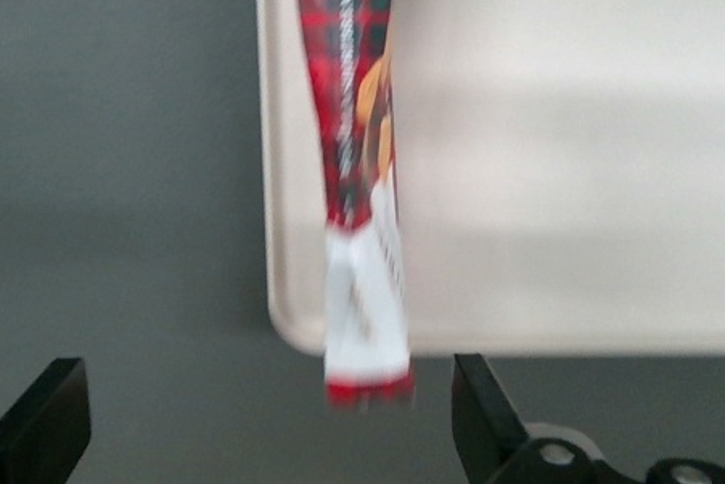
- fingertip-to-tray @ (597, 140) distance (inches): 10.3
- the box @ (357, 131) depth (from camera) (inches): 9.3
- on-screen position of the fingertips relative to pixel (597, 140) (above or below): below
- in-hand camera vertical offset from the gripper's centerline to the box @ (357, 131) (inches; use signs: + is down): -2.0
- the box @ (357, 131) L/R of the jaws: right
